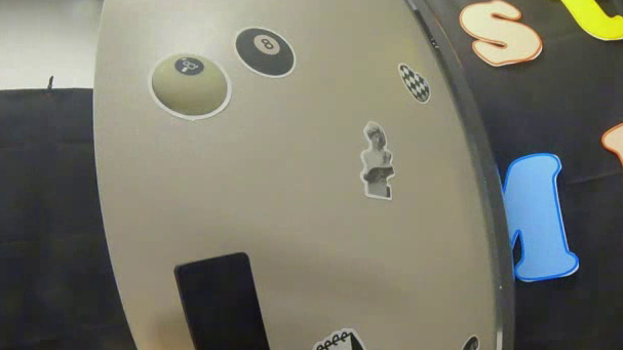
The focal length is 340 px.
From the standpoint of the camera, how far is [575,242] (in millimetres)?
463

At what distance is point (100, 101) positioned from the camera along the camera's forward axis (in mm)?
125

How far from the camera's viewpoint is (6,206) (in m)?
0.67

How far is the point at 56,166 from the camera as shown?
83.0 centimetres

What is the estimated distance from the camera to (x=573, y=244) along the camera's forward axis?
465 mm

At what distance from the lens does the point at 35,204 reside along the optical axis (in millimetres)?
740

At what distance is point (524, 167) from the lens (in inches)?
20.83

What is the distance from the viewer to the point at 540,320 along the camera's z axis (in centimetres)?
47.2

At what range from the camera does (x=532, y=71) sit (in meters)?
0.52
